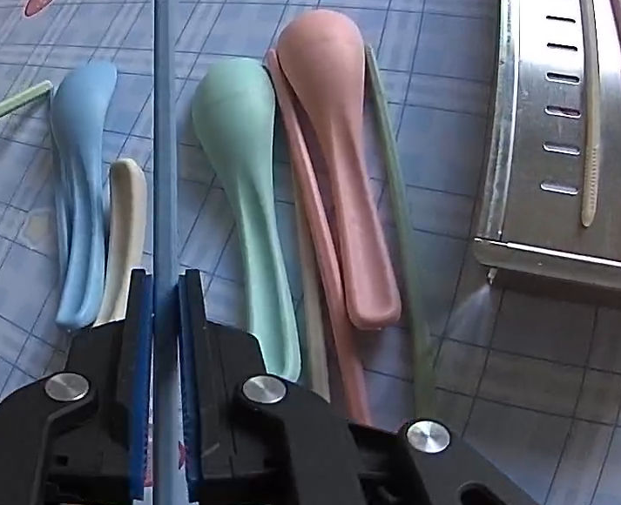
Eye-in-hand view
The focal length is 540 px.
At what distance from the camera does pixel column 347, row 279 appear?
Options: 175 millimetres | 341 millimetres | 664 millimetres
175 millimetres
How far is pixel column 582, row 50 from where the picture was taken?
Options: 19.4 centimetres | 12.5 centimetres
19.4 centimetres
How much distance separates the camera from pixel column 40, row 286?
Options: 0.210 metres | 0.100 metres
0.210 metres
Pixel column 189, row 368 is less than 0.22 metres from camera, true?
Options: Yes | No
Yes
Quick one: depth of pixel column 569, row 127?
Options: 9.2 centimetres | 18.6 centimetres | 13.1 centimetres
18.6 centimetres
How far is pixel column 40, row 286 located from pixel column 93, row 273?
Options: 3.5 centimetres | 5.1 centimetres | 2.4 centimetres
3.5 centimetres
